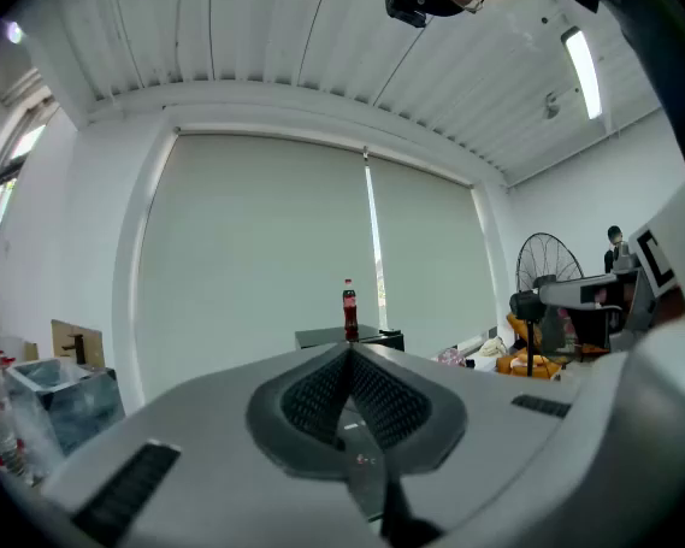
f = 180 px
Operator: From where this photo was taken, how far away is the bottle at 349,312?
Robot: 0.774 m.
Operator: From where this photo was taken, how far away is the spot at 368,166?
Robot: 1.466 m.
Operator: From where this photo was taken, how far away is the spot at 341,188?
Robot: 1.338 m.
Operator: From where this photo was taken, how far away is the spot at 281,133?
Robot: 1.181 m.
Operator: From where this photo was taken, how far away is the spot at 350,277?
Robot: 1.278 m.
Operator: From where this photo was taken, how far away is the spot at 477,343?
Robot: 1.798 m.
